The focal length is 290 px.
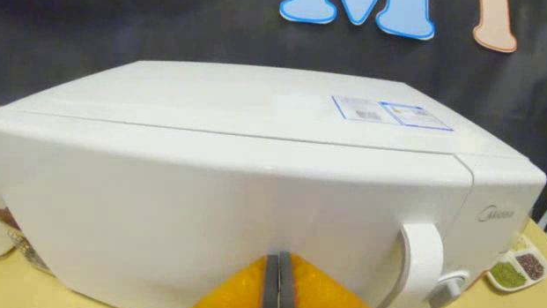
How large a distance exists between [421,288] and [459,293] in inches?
3.28

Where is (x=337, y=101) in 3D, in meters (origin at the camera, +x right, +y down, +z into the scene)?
(0.055, -0.050, 0.231)

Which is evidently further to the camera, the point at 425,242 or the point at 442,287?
the point at 442,287

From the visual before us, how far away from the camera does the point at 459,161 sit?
0.459 ft

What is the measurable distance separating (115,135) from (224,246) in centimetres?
9.2

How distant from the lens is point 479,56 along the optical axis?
543mm

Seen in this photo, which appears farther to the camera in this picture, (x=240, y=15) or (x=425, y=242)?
(x=240, y=15)

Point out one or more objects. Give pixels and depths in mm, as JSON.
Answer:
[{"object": "white microwave oven", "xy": [207, 201], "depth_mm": 136}]

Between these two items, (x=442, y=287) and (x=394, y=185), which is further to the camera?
(x=442, y=287)

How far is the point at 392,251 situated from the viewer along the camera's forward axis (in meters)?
0.15

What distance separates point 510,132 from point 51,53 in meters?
1.25

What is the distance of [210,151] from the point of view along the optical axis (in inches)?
5.08

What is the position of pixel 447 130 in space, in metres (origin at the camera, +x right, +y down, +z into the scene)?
(0.139, -0.019, 0.193)

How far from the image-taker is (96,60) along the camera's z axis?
507mm

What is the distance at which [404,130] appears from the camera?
0.18 metres

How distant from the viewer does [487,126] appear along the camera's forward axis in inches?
23.89

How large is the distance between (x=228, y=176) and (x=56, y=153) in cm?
10.6

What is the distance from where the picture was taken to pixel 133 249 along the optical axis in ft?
0.54
